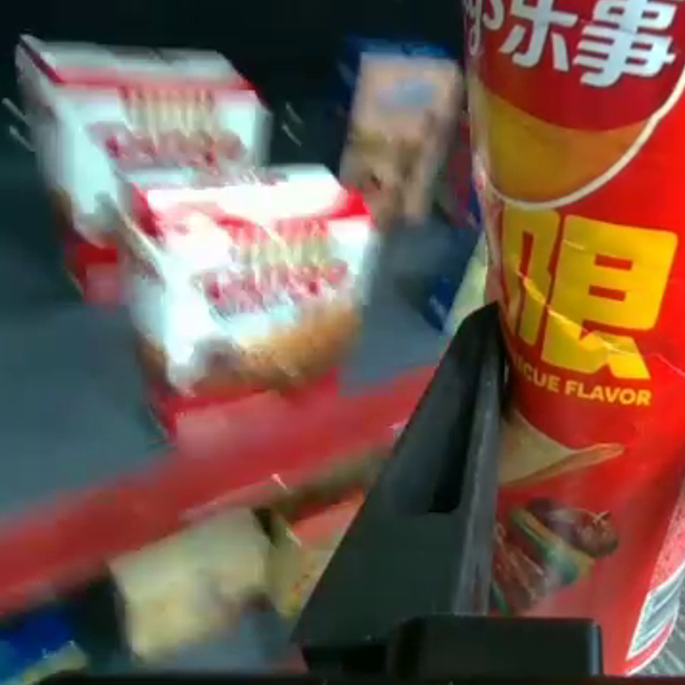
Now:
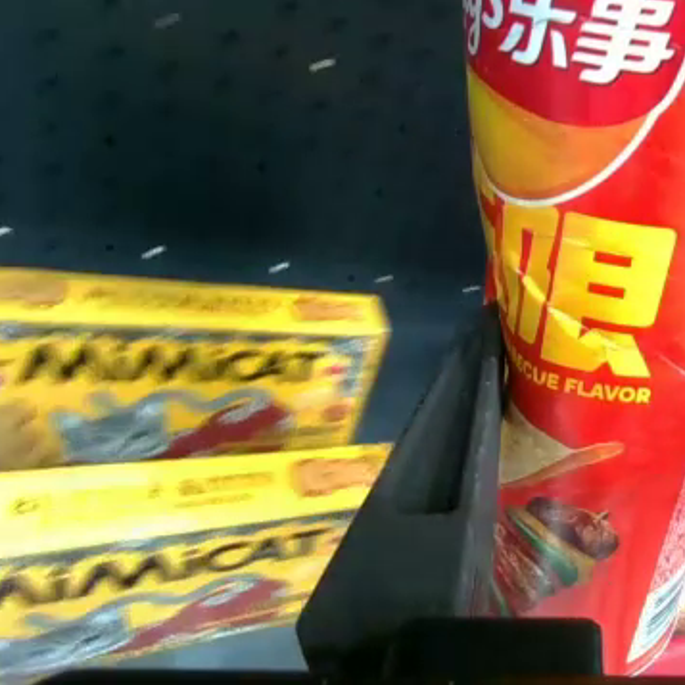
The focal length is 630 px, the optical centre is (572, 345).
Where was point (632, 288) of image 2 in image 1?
moved
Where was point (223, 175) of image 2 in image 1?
out of view
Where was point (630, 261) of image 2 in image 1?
moved
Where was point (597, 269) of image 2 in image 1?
moved
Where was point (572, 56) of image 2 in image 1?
moved
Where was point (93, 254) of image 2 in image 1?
out of view
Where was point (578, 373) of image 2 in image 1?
moved
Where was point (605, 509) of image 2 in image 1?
moved
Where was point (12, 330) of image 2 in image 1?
out of view
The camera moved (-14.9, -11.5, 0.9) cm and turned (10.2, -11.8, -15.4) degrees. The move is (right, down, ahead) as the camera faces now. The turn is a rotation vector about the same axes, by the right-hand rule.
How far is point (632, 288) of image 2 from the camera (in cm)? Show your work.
In image 1: it moved, so can't triangulate
Depth by eye ≈ 8.8 cm
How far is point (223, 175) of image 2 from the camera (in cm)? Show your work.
In image 1: out of view, so can't triangulate
Depth by eye ≈ 36.2 cm
